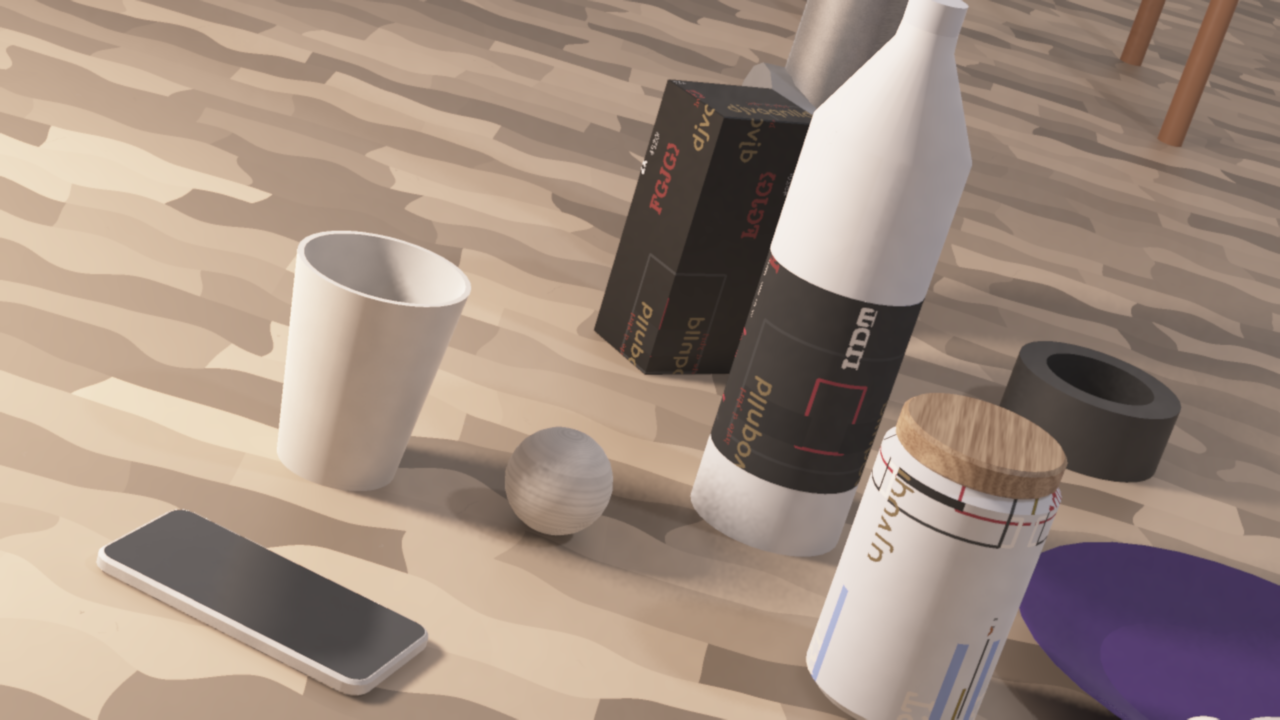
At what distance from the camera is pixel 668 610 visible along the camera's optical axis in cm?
112.1

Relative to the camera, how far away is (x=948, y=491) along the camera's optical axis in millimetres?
1019

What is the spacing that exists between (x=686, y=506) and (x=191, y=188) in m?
0.447

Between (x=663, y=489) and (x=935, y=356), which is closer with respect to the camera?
(x=663, y=489)

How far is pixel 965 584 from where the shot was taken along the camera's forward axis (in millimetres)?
1032

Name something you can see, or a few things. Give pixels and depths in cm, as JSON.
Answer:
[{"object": "cup", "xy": [362, 354], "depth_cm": 110.0}, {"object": "phone", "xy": [265, 601], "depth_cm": 100.4}]

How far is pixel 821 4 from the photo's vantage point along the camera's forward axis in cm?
147.4

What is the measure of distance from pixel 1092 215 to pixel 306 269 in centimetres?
112.2

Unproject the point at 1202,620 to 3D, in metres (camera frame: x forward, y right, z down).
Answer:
(1.275, 0.326, 0.151)

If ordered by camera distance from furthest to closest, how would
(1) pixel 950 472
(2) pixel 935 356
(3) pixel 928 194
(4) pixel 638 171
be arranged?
(4) pixel 638 171 > (2) pixel 935 356 > (3) pixel 928 194 > (1) pixel 950 472

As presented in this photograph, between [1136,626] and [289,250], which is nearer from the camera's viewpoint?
[1136,626]

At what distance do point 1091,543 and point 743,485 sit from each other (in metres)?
0.225

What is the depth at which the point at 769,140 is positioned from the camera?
1.359 meters

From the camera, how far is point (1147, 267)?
6.374ft

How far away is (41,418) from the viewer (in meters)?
1.121

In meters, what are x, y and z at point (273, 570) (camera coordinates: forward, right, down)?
(1.031, -0.172, 0.099)

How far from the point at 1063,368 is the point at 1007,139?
0.749m

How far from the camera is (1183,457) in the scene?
1532 mm
